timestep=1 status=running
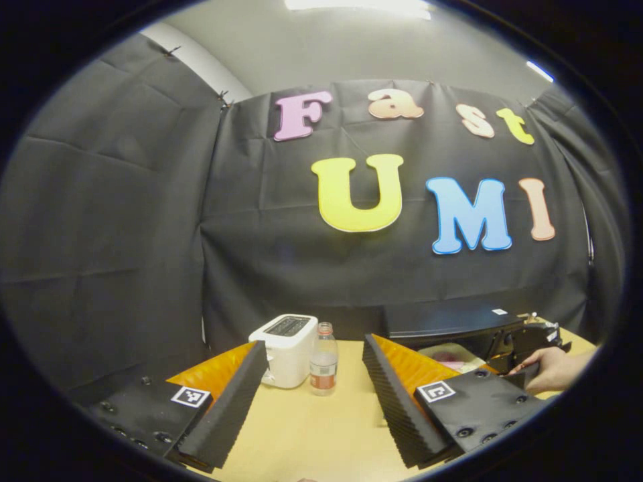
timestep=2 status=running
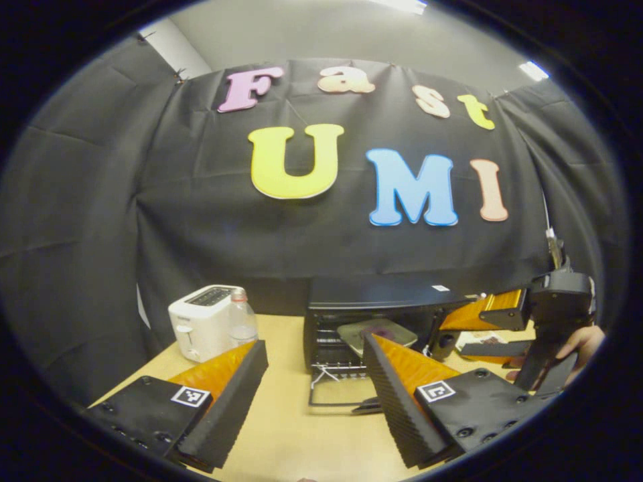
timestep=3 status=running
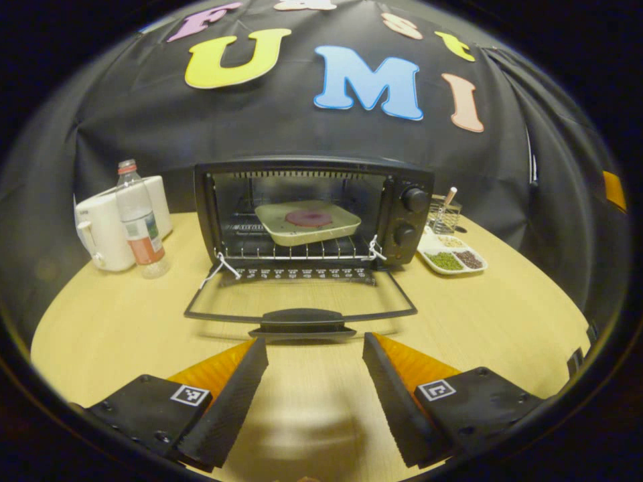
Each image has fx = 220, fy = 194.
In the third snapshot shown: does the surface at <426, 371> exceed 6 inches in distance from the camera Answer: No.
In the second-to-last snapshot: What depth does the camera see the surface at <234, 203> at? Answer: Somewhere near 27.0 inches.
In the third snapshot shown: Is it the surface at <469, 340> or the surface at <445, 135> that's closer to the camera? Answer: I'd say the surface at <469, 340>.
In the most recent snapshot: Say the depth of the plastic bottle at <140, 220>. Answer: Approximately 9.9 inches.
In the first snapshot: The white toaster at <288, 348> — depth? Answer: That's 15.9 inches.
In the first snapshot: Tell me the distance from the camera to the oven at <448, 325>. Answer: Around 15.1 inches.
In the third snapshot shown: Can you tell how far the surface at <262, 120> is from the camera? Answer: Approximately 19.6 inches.
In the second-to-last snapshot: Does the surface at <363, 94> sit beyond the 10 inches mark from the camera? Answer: Yes.
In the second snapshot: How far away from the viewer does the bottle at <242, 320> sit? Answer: Looks like 14.3 inches.
